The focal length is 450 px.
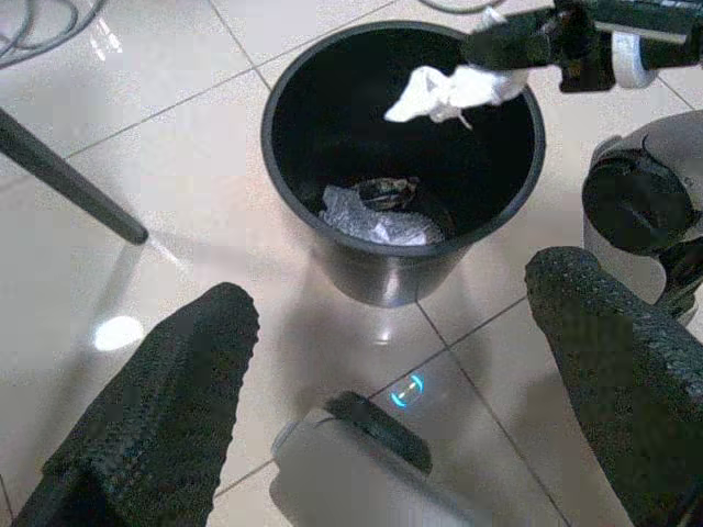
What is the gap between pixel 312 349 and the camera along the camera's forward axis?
1.851ft

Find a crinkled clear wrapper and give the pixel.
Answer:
[379, 225]

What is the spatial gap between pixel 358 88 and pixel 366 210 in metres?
0.155

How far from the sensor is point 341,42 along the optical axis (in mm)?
416

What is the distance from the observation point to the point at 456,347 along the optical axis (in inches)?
22.28

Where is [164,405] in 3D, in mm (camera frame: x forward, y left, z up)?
(62, 27, -20)

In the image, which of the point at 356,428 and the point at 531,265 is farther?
the point at 356,428

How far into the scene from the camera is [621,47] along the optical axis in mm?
223

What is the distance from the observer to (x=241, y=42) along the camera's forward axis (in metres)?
0.741

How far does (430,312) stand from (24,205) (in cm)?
59.2

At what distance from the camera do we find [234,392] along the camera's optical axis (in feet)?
0.289

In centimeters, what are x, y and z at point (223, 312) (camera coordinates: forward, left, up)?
(8.6, 2.5, -0.9)

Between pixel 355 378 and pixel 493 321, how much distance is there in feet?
0.630

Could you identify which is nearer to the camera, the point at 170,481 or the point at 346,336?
the point at 170,481

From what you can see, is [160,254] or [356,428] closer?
[356,428]

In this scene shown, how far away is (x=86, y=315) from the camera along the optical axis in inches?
22.95

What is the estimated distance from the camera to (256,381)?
550 mm

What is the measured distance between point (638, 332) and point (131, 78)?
82.7cm
